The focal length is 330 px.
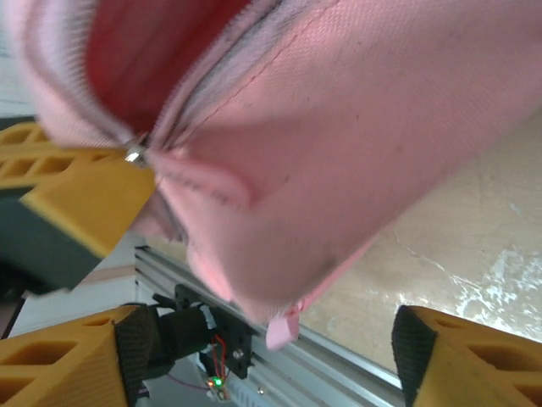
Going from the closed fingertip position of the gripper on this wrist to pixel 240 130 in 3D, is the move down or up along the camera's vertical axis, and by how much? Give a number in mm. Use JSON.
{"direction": "up", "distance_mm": 53}

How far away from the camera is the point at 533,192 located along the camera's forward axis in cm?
19.3

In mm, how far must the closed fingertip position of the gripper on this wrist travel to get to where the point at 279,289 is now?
12

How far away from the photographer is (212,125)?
0.088m

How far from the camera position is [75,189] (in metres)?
0.108

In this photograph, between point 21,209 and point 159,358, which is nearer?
point 21,209

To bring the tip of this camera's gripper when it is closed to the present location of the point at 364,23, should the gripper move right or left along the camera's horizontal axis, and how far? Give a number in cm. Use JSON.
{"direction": "right", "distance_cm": 2.1}

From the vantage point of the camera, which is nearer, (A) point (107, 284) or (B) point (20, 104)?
(B) point (20, 104)

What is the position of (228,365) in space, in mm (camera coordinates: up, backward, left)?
(-219, -443, 54)

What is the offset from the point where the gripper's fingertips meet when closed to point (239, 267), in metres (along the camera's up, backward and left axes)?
(0.013, -0.010, 0.010)

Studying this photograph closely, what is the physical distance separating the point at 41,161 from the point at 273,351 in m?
0.336

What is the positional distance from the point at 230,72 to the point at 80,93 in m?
0.035

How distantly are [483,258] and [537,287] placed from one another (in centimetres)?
3.1

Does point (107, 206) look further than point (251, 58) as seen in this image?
Yes

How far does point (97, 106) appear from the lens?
0.082 metres

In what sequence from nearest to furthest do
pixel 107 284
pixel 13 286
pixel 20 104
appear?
pixel 13 286, pixel 20 104, pixel 107 284

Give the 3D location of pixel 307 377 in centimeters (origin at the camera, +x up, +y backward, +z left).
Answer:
(-18.2, -34.3, -4.0)

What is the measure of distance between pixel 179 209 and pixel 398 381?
249 millimetres

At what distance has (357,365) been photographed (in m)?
0.295

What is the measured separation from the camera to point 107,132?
9.3 cm

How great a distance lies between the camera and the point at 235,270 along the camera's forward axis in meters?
0.105

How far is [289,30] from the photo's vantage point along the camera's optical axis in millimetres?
76

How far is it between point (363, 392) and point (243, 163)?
28.1cm

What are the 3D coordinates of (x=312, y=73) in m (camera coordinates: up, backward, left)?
(0.031, -0.081, -0.010)

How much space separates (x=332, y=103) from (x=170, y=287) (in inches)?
22.65

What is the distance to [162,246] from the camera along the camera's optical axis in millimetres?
618

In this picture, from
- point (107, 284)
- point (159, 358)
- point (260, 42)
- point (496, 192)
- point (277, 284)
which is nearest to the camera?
point (260, 42)
